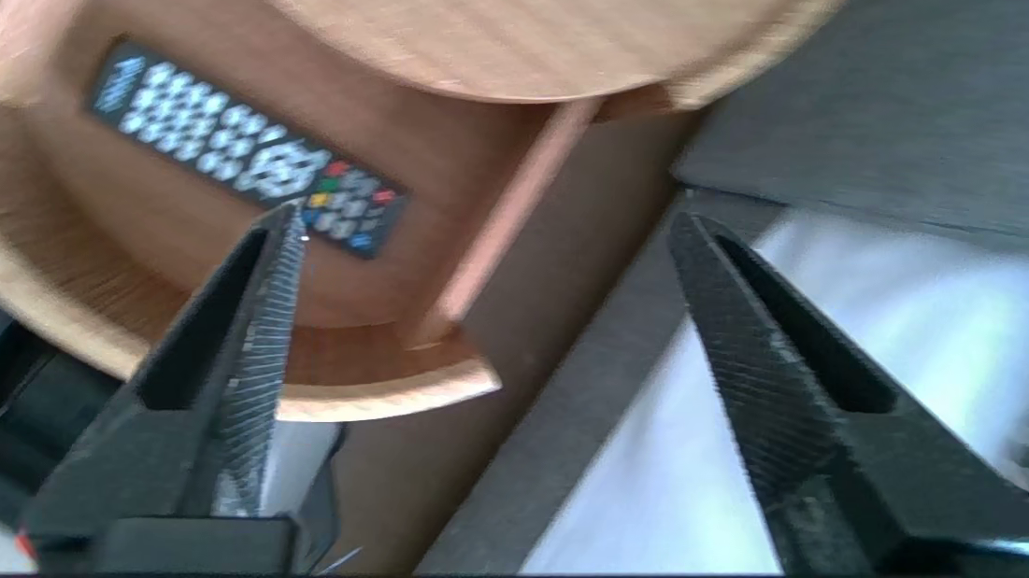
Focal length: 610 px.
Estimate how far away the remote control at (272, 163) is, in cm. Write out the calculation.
Physical size ≈ 18.5 cm
Opposite edges: (100, 73), (392, 226)
Size in pixels = √((392 − 100)² + (226 − 73)²) = 330 px
Distance = focal length × physical size ÷ size in pixels = 610 × 18.5 ÷ 330 = 34.2 cm
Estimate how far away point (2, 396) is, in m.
0.626
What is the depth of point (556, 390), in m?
0.801
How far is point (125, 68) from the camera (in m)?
0.337
